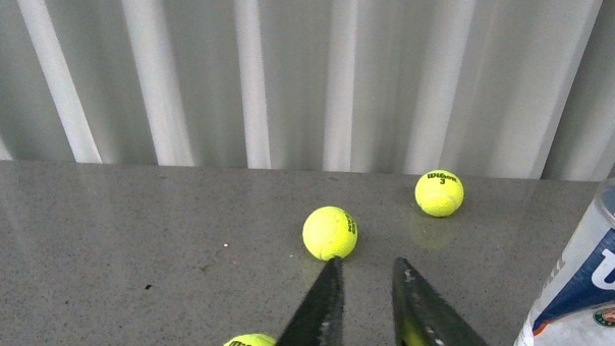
Q: whats the distance gripper tips -> the can
Use inches. Format: JSON
A: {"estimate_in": 11.2}
